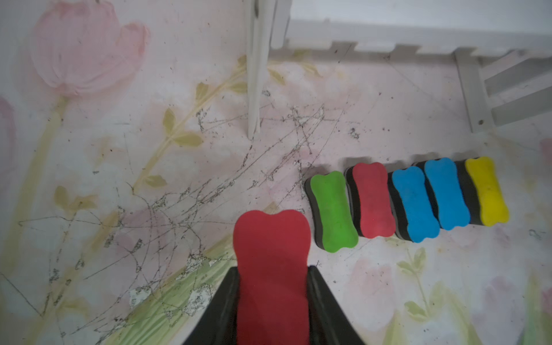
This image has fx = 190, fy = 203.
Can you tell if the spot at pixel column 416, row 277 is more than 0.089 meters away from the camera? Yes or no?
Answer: yes
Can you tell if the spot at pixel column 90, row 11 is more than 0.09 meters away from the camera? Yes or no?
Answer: yes
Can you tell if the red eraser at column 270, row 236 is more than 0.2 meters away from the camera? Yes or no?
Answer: no
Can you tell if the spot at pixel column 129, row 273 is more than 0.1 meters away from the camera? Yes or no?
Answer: yes
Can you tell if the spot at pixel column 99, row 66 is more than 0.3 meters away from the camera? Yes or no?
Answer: no
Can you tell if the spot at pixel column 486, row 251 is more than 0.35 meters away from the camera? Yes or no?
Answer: no
